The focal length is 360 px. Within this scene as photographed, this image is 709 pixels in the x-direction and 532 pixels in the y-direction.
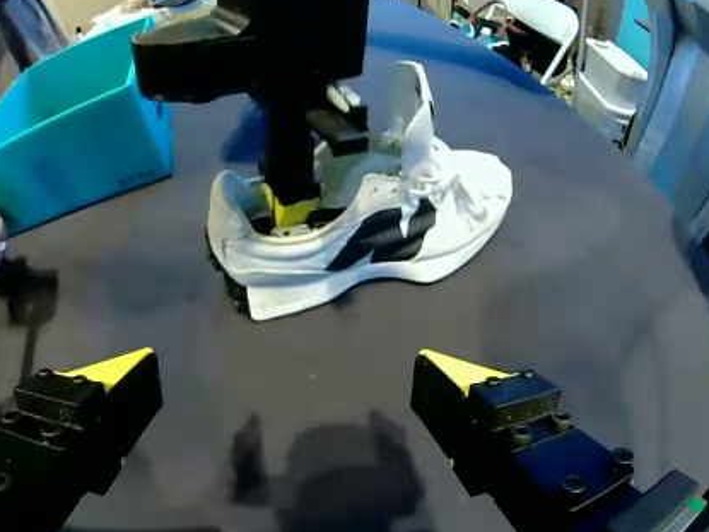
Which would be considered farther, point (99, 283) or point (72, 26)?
point (72, 26)

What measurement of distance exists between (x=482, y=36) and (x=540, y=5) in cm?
30.9

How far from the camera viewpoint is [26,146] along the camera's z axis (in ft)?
0.881

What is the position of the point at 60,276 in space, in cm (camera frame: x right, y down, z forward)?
(-33.4, 2.4, 31.6)

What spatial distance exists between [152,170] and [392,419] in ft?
1.260

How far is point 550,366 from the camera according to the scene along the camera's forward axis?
0.901ft

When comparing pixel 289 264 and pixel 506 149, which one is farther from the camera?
pixel 506 149

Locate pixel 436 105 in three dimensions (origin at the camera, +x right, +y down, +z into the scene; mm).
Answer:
(129, -230, 488)

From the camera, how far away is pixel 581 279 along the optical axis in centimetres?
32.1

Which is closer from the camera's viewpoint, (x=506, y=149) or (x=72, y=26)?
(x=506, y=149)

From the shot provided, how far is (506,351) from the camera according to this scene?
0.285 meters

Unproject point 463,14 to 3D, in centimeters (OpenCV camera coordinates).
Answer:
(50.5, -99.7, 118.3)

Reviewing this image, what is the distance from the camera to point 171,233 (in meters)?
0.355

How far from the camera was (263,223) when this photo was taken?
0.829 ft

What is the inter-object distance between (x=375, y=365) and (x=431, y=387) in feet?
0.596

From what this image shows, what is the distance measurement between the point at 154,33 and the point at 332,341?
0.250 m

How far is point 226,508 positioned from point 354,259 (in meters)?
0.216

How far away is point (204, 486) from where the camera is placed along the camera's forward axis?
0.220 metres

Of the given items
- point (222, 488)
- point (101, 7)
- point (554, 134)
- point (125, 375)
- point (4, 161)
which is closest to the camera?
point (125, 375)

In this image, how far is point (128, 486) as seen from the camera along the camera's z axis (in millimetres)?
209

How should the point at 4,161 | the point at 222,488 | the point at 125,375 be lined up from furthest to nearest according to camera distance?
the point at 4,161 > the point at 222,488 > the point at 125,375

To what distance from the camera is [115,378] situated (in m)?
0.078

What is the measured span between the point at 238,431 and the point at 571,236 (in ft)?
1.230
